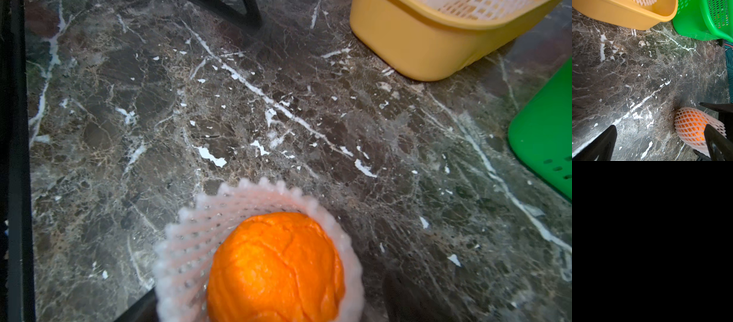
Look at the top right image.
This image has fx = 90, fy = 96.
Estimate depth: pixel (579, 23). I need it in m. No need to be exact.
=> 0.13 m
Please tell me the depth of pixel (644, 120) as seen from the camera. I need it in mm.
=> 178 mm
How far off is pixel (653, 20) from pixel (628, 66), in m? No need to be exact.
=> 0.08 m
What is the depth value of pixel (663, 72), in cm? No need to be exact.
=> 21 cm
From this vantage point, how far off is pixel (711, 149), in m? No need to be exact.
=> 0.08 m
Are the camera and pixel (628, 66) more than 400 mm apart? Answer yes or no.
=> No
